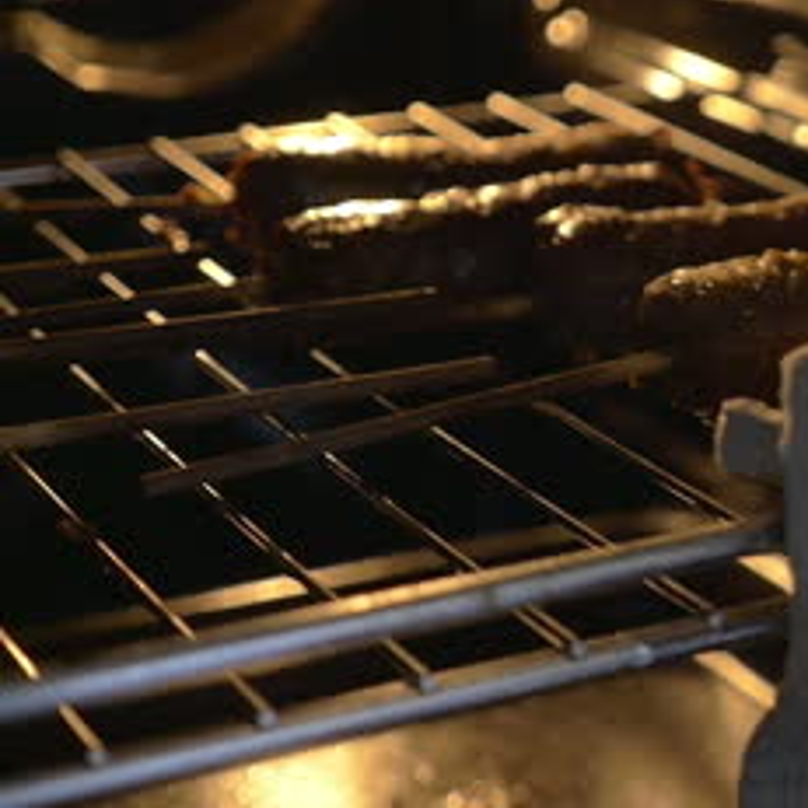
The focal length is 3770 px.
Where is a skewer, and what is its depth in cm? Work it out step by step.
Pixel: (404, 424)
Opposite edges: (145, 487), (669, 362)
Apparent size = √((669 − 145)² + (487 − 362)²) = 539 px
Real size ≈ 10.4 cm
Depth = focal length × real size ÷ apparent size = 3770 × 10.4 ÷ 539 = 72.7 cm
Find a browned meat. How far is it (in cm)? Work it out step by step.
Pixel: (414, 169)
Opposite edges: (236, 190), (662, 138)
Apparent size = √((662 − 236)² + (190 − 138)²) = 429 px
Real size ≈ 10.1 cm
Depth = focal length × real size ÷ apparent size = 3770 × 10.1 ÷ 429 = 88.8 cm
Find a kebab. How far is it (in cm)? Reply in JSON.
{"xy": [718, 330], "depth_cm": 78.8}
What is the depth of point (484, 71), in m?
0.946
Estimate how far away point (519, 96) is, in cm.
97.5
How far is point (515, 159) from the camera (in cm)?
90.9
